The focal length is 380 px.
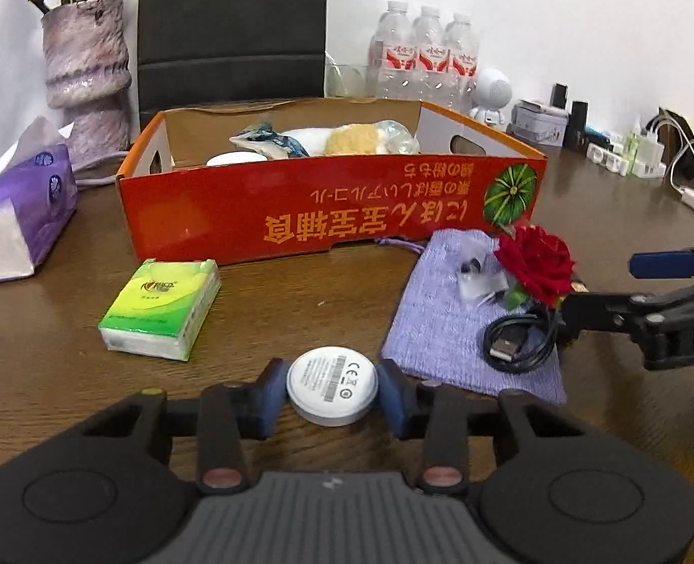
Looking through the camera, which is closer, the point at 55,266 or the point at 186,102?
the point at 55,266

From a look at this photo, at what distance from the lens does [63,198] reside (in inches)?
10.38

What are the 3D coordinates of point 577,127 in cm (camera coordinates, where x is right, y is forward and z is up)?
(49.3, 64.0, 32.4)

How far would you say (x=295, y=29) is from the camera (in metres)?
0.409

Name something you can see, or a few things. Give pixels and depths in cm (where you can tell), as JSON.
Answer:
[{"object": "purple tissue box", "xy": [9, 220]}, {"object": "rose", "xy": [536, 263], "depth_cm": 20.9}, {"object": "green tissue pack", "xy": [160, 308], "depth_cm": 17.4}, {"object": "red cardboard box", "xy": [332, 210], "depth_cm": 24.0}, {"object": "white round disc", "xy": [332, 383], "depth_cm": 15.0}, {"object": "vase", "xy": [85, 74], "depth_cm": 34.3}]

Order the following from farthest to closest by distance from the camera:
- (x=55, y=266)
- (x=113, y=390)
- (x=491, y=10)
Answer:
(x=491, y=10)
(x=55, y=266)
(x=113, y=390)

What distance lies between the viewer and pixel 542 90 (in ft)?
2.224

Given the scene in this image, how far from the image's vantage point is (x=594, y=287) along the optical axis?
0.251m

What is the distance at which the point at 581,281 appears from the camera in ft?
0.829

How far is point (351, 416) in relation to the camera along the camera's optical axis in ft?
0.468

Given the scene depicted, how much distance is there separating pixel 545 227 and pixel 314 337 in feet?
0.853

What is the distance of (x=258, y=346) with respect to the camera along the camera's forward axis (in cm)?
18.8

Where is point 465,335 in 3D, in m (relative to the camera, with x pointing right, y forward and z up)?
(0.063, 0.194, -0.029)

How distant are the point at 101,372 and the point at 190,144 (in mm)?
304

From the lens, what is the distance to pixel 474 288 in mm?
219

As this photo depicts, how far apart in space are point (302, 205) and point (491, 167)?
0.145 metres

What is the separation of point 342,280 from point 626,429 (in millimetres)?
193

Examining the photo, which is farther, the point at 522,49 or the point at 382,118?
the point at 522,49
